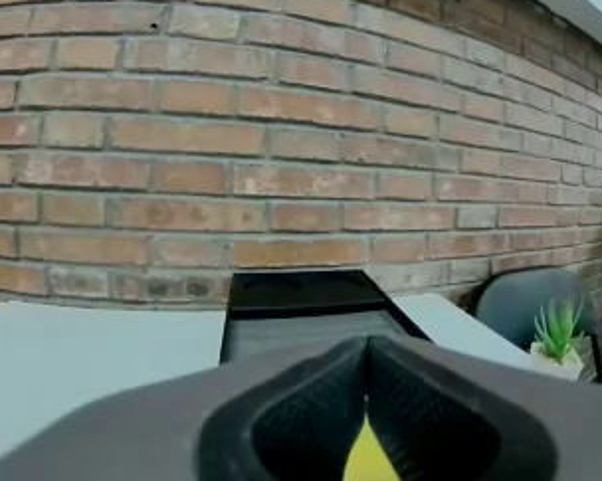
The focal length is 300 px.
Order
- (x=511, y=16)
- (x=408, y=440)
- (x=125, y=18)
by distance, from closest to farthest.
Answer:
(x=408, y=440) → (x=125, y=18) → (x=511, y=16)

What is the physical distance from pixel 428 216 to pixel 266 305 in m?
0.34

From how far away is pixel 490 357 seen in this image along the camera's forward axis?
34.4cm

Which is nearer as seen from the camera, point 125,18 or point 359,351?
point 359,351

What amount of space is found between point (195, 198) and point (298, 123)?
19.3 cm

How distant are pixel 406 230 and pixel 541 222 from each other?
0.40 metres

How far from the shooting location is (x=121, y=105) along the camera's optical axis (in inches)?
15.35

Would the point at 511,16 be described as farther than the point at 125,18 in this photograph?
Yes

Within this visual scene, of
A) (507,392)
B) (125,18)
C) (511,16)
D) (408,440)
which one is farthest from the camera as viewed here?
(511,16)

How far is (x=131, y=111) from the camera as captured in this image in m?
0.40

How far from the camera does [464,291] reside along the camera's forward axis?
22.91 inches

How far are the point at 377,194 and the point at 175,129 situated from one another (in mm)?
335

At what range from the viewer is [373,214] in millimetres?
498

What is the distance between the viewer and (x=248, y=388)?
7.9 centimetres

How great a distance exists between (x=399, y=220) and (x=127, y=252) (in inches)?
17.56

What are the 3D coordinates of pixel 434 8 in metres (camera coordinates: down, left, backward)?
(-0.429, -0.234, -0.414)

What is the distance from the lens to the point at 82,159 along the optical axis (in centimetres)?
39.9

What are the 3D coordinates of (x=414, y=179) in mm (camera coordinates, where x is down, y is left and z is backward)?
(-107, -201, -495)

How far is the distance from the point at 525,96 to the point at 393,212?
0.43 metres

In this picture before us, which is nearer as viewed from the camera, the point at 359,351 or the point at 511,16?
the point at 359,351

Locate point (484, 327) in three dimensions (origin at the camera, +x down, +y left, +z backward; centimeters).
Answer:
(15.0, -28.5, -42.1)

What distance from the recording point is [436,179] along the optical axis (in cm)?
50.3

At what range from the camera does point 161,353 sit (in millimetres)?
374
